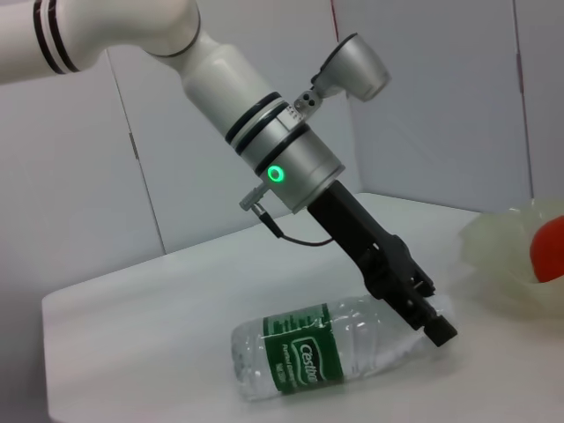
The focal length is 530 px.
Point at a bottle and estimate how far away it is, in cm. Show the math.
Pixel: (347, 339)
Opposite edges: (234, 366), (408, 325)
Size in pixels = √((408 - 234)² + (366 - 325)²) = 179 px
True size ≈ 14.3 cm
Distance from the camera = focal length × true size / size in pixels = 530 × 14.3 / 179 = 42.3 cm
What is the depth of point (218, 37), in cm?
87.4
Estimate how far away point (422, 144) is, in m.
0.855
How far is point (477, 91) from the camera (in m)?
0.720
